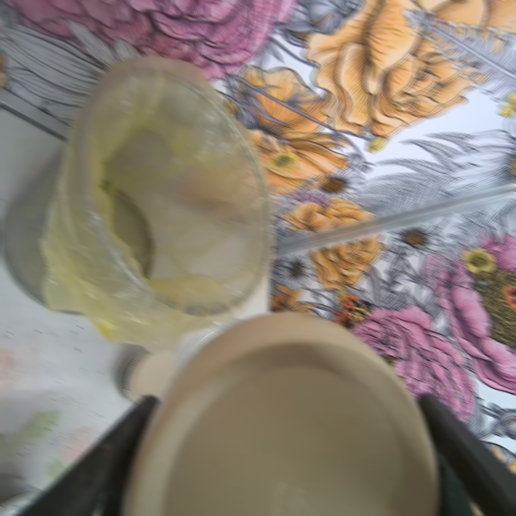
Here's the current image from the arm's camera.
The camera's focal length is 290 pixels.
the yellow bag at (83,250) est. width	0.260 m
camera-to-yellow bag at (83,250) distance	0.237 m
